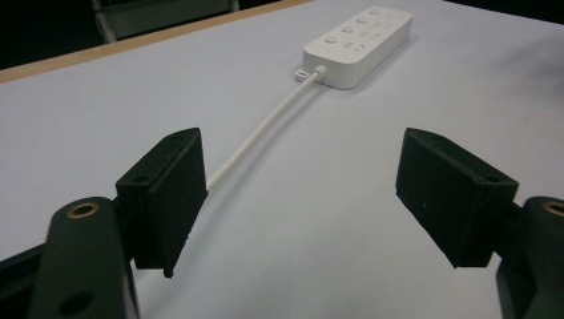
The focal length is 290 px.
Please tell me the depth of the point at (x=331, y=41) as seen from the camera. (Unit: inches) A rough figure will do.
approximately 13 in
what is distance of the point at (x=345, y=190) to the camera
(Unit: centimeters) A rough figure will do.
approximately 21 cm
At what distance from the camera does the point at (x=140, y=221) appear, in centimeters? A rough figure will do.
approximately 7 cm
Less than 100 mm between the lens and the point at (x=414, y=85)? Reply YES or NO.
NO
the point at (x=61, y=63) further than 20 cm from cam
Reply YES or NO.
YES
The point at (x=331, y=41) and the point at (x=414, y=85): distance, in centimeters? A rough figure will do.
approximately 11 cm
